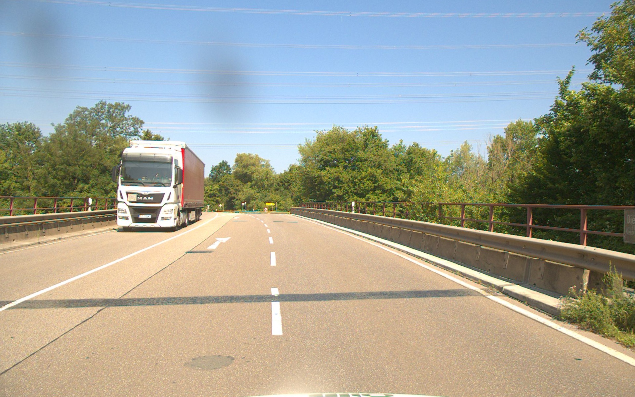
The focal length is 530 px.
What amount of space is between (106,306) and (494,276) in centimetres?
664

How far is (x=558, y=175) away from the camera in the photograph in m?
13.9

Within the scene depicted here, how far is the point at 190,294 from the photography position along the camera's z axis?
8.43m

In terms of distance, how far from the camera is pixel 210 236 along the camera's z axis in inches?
827

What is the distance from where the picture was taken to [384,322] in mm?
6618

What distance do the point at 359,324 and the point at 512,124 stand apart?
68.8m

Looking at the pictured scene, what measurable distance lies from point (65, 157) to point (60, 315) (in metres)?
55.2

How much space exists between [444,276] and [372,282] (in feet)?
5.07

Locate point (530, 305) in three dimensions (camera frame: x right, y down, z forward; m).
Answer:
(3.02, 1.52, 7.75)

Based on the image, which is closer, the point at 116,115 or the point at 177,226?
the point at 177,226

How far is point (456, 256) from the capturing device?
12.4 m

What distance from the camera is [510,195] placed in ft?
54.5

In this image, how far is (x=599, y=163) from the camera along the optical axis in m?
12.9

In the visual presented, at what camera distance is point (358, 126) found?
218 feet

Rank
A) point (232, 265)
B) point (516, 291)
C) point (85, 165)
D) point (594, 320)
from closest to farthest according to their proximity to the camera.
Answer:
point (594, 320) → point (516, 291) → point (232, 265) → point (85, 165)

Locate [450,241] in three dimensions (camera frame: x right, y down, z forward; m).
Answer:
(3.12, 1.08, 13.06)

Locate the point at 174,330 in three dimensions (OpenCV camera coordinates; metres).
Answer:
(-1.70, 1.47, 6.11)

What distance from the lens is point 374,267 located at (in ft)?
37.9

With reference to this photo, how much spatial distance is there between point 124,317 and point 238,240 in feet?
40.6

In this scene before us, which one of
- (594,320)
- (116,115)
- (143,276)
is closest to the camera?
(594,320)

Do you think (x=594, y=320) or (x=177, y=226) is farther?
(x=177, y=226)

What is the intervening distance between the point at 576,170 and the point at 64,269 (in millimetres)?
12247

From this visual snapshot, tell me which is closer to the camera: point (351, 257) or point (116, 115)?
point (351, 257)
